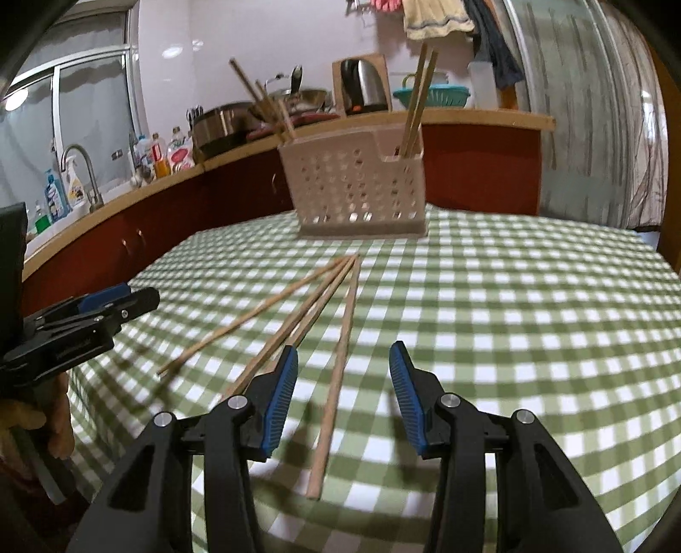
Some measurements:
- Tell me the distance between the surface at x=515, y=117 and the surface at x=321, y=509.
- 72.1cm
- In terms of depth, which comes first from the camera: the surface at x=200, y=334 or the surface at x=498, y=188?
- The surface at x=200, y=334
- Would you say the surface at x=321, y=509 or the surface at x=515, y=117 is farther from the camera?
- The surface at x=515, y=117
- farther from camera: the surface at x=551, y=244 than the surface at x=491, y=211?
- No
